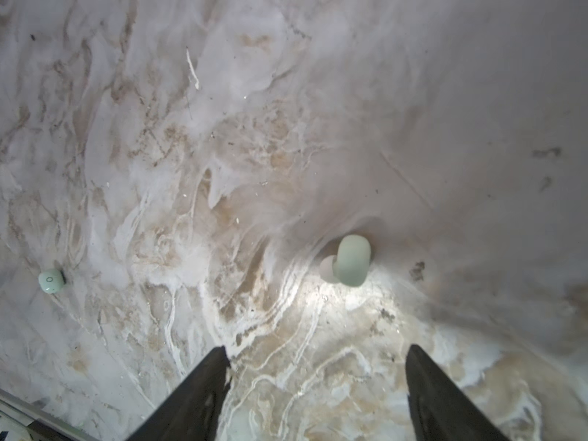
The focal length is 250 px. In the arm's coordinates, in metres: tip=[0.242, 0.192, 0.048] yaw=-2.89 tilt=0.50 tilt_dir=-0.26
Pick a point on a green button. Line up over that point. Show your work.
Green button: pixel (51, 280)
Where the gripper would land: (343, 310)
Offset right in the image ~ -0.275 m
Offset up in the image ~ -0.034 m (measured in the arm's xy plane; from this camera angle, the point appears above the landing spot)
Image right, in the arm's axes = (cos(yaw), sin(yaw)) = (cos(-2.89), sin(-2.89)) = (-0.969, -0.249)
Image up, in the arm's axes = (-sin(yaw), cos(yaw)) = (0.249, -0.969)
Move = offset right * image right + offset up * image up = -0.275 * (-0.969, -0.249) + (-0.034) * (0.249, -0.969) = (0.258, 0.101) m
New position = tip + move = (0.242, 0.192) + (0.258, 0.101) = (0.500, 0.293) m
Length of the move = sqrt(0.258**2 + 0.101**2) = 0.277 m
Lined up already (within 0.02 m)? 0.277 >= 0.02, so no
